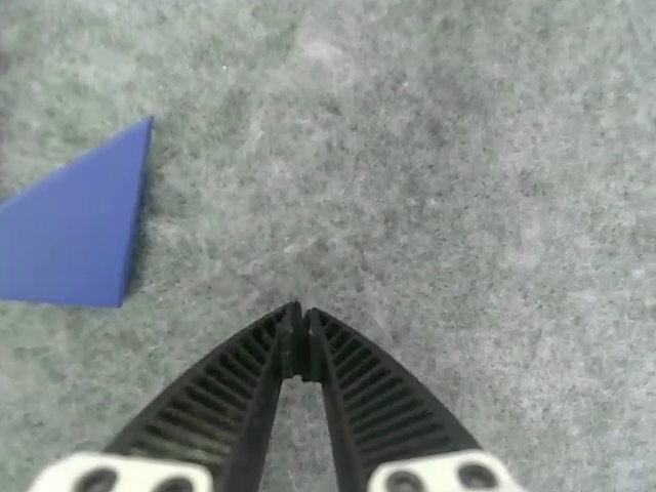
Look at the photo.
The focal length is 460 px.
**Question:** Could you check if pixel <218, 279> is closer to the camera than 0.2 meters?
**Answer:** yes

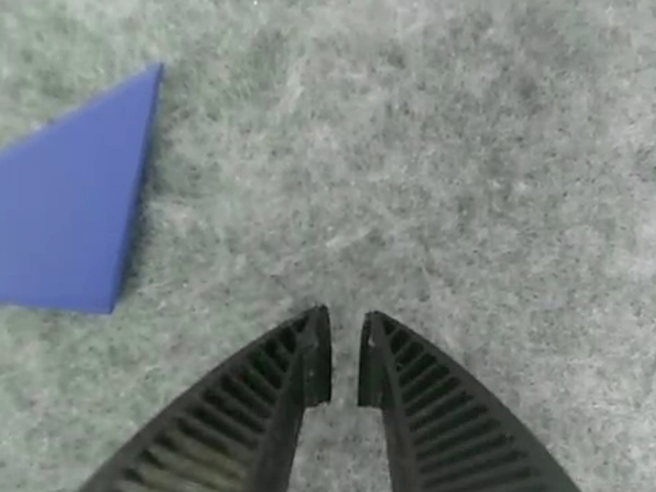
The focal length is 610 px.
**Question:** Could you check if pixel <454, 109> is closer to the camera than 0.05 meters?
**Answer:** no

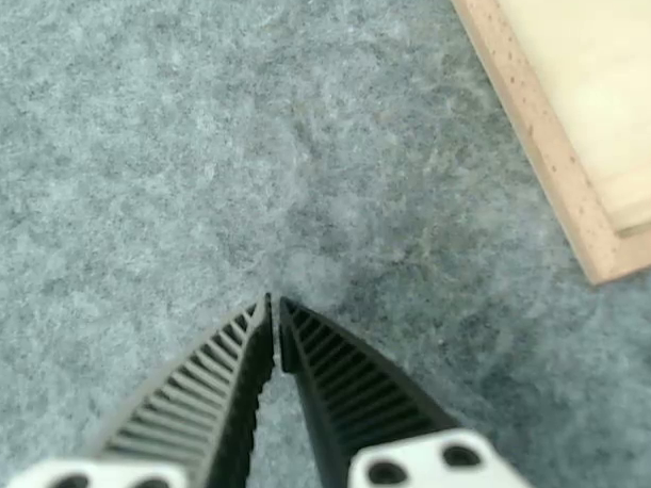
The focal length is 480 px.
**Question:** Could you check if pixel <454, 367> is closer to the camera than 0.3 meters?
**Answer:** yes

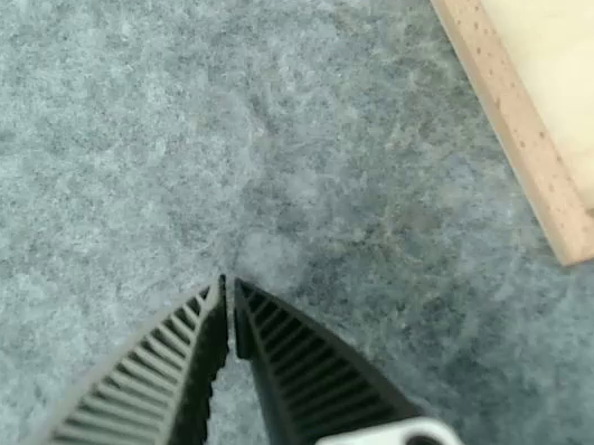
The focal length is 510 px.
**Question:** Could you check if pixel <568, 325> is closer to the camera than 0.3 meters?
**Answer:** yes

